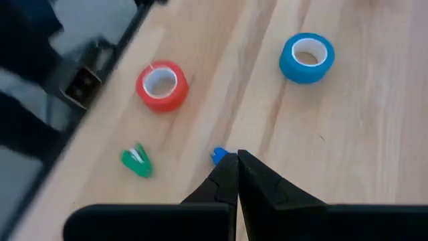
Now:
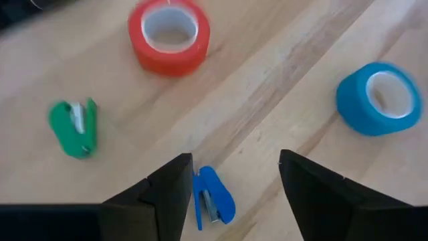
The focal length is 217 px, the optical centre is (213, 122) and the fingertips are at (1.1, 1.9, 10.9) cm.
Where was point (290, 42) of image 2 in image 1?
[236, 47]
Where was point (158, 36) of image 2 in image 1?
[156, 89]
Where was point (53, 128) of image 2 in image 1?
[127, 167]
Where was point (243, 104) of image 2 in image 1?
[224, 100]
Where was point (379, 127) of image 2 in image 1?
[314, 75]
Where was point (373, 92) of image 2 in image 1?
[302, 54]
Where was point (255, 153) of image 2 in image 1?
[244, 127]
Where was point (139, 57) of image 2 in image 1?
[150, 108]
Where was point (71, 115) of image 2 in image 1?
[132, 156]
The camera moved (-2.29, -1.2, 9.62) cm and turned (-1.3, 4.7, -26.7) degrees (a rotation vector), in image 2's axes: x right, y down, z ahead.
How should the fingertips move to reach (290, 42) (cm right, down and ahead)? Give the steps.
In image 1: (236, 47)
Lens distortion: small
Without the rotation = (236, 47) rotated by (1.3, -4.7, 26.7) degrees = (251, 57)
Parallax in x = 251 - 290 = -39 px
Pixels from centre = 251 - 213 = 38 px
Depth = (focal length · move right - pixels from centre · move ahead) / parallax = (217 · (-2.29) - 38 · 9.62) / (-39) = (-496.93 - 365.56) / (-39) = -862.49 / (-39) = 22.1 cm
Right of the camera = (x - centre x) · depth / focal length = (290 - 213) · 22.1 / 217 = 7.8 cm
Down from the camera = (y - centre y) · depth / focal length = (42 - 122) · 22.1 / 217 = -8.1 cm
From the fingertips = (right, down, depth) - fingertips = (7.8, -8.1, 22.1) - (1.1, 1.9, 10.9) = (6.7, -10.0, 11.2) cm
If I closed now, would that point be between the fingertips? no
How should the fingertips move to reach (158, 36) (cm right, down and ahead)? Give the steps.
In image 1: (156, 89)
Lens distortion: small
Without the rotation = (156, 89) rotated by (1.3, -4.7, 26.7) degrees = (160, 56)
Parallax in y = 56 - 36 = 20 px
Pixels from centre = 56 - 122 = -66 px
Depth = (focal length · move down - pixels from centre · move ahead) / parallax = (217 · (-1.2) - (-66) · 9.62) / 20 = (-260.4 - (-634.92)) / 20 = 374.52 / 20 = 18.7 cm
Right of the camera = (x - centre x) · depth / focal length = (158 - 213) · 18.7 / 217 = -4.7 cm
Down from the camera = (y - centre y) · depth / focal length = (36 - 122) · 18.7 / 217 = -7.4 cm
From the fingertips = (right, down, depth) - fingertips = (-4.7, -7.4, 18.7) - (1.1, 1.9, 10.9) = (-5.8, -9.3, 7.8) cm
If I closed now, would that point be between the fingertips? no
